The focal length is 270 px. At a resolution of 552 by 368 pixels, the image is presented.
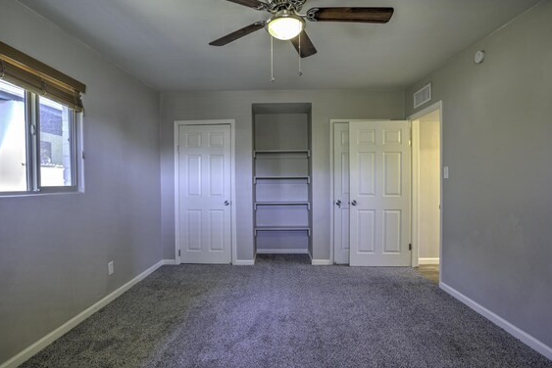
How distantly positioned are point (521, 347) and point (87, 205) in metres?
3.62

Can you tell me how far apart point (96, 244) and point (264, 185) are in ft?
8.66

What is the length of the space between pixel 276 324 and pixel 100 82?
109 inches

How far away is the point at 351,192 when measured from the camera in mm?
3809

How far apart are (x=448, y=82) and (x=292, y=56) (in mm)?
1677

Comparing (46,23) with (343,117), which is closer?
(46,23)

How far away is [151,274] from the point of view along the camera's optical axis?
3514 millimetres

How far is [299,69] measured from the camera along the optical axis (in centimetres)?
310

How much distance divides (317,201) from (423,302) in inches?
70.3

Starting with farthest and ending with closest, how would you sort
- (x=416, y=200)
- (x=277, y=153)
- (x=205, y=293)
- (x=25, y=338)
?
(x=277, y=153) → (x=416, y=200) → (x=205, y=293) → (x=25, y=338)

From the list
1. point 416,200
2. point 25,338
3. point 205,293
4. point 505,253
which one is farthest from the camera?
point 416,200

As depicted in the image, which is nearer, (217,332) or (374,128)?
(217,332)

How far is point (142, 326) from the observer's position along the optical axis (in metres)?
2.24

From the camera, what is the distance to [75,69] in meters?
2.36

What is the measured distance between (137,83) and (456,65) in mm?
3535

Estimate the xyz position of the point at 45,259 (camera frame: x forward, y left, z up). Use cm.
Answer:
(200, 171, -57)

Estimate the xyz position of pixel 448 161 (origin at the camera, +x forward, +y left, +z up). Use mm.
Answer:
(2959, -1838, 231)

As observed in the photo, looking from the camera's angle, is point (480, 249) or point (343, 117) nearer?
point (480, 249)

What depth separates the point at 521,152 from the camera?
210 cm

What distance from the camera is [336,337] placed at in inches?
81.8

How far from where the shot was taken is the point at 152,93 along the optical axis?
3.74 metres

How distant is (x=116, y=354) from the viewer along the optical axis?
186cm

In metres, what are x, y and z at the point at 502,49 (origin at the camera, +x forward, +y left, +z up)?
(2.29, -1.84, 1.09)
